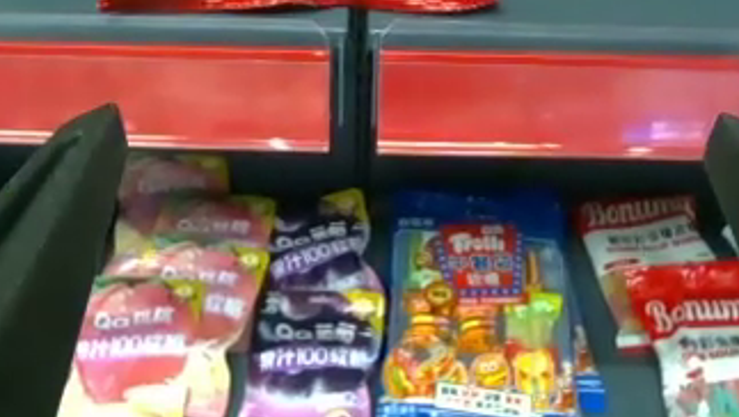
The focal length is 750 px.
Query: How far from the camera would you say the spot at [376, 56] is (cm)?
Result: Maybe 28.2 cm.
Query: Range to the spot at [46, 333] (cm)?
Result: Somewhere near 9.5 cm.
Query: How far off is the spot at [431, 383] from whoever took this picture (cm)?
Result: 59.8 cm or so.
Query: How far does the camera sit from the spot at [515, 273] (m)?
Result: 0.662 m.
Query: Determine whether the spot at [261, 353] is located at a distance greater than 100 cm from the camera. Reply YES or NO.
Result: NO
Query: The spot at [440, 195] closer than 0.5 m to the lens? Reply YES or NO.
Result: NO
